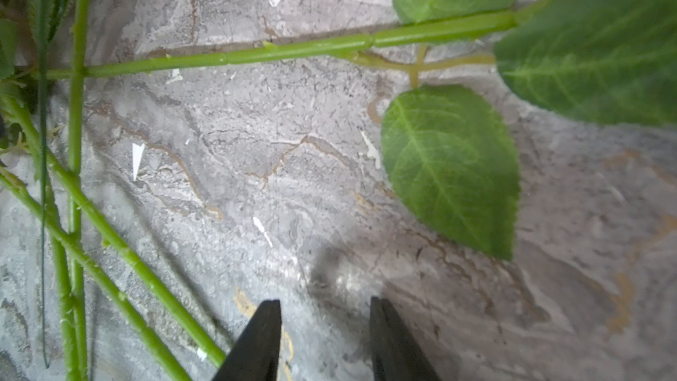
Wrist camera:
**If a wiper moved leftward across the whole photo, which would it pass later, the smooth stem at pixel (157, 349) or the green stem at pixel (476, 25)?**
the smooth stem

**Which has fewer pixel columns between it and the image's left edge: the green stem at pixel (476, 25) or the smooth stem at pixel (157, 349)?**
the smooth stem

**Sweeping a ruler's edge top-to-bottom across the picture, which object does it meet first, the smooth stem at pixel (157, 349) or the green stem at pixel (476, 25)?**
the green stem

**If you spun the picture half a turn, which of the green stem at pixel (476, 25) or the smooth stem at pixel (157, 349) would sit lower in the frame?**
the green stem

